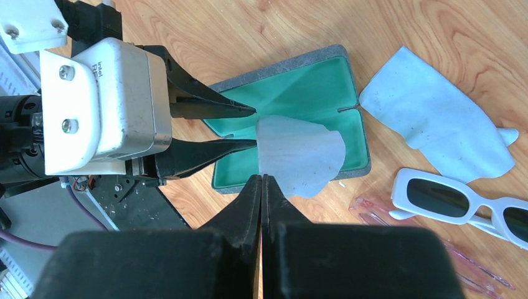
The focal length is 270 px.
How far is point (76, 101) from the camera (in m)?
0.093
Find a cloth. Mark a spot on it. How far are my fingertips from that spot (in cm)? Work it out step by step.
Where the fingertips would meet: pixel (250, 180), depth: about 14.9 cm
Cloth: pixel (410, 96), depth: about 24.1 cm
Ahead = object depth - fingertip depth = 24.1 - 14.9 = 9.2 cm
Right of the fingertips: about 14.1 cm
Down from the fingertips: about -6.4 cm
Distance = sqrt(ahead^2 + right^2 + down^2) = sqrt(9.2^2 + 14.1^2 + (-6.4)^2) = 18.0 cm
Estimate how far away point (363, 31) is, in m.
0.248
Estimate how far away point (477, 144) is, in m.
0.225
